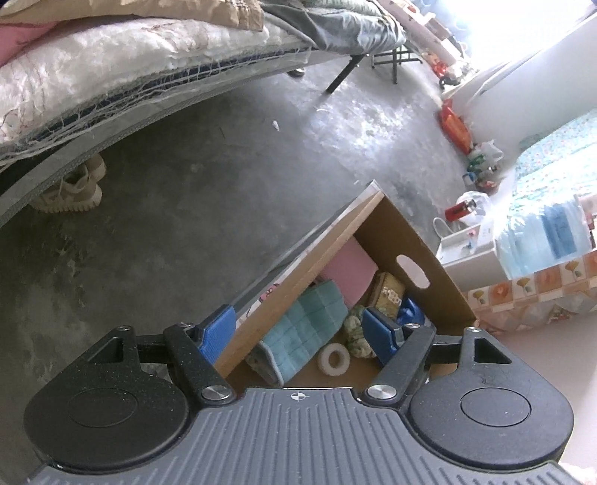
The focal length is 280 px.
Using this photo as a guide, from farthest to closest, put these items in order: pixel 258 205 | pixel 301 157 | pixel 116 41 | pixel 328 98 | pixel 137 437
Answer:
pixel 328 98
pixel 301 157
pixel 258 205
pixel 116 41
pixel 137 437

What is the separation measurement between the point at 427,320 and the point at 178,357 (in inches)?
16.70

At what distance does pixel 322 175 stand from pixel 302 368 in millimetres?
813

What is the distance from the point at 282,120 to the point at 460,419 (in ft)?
3.687

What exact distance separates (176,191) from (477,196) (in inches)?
57.98

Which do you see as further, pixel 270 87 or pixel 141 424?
pixel 270 87

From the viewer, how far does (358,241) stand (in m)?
0.448

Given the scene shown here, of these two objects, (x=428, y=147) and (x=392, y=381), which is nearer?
(x=392, y=381)

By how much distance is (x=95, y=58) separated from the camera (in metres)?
0.207

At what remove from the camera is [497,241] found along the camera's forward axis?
88.9 cm

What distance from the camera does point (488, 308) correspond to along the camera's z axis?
775 mm

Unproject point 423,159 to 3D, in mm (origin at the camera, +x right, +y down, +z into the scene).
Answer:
(720, -506, 1461)

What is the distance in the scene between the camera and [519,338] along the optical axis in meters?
0.718

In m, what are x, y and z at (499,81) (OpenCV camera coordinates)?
(1.576, -1.304, 1.494)

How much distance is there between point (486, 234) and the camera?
96.3cm

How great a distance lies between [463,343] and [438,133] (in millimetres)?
2083

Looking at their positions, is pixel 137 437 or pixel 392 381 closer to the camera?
pixel 137 437

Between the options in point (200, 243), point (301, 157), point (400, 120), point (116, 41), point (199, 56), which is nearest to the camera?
point (116, 41)

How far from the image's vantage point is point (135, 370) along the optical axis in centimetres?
6.1

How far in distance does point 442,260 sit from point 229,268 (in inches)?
36.13

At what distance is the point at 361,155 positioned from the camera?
1.185 meters

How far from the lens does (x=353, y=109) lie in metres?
1.289

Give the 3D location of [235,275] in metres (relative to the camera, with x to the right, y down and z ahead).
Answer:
(-0.177, 0.080, 0.759)
